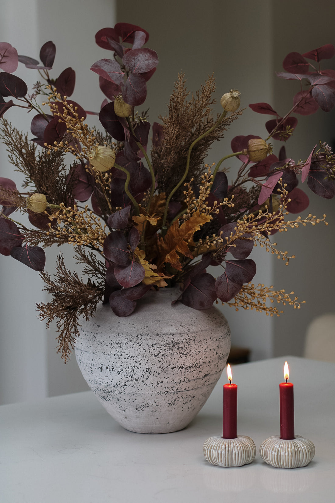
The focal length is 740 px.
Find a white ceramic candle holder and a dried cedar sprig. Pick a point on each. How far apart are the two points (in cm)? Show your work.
White ceramic candle holder: pixel (287, 451), depth: about 111.0 cm
Dried cedar sprig: pixel (186, 133), depth: about 127.8 cm
Gap in the image plane: about 52.7 cm
Depth gap = 127.8 - 111.0 = 16.8 cm
Straight-line distance = sqrt(gap in the image plane^2 + depth gap^2) = sqrt(52.7^2 + 16.8^2) = 55.3 cm
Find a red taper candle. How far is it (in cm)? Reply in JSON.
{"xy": [286, 408], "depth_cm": 109.9}
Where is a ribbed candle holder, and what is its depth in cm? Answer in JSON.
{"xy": [229, 451], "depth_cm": 112.5}
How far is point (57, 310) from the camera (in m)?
1.217
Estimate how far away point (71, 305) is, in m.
1.238
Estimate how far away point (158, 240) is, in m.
1.306
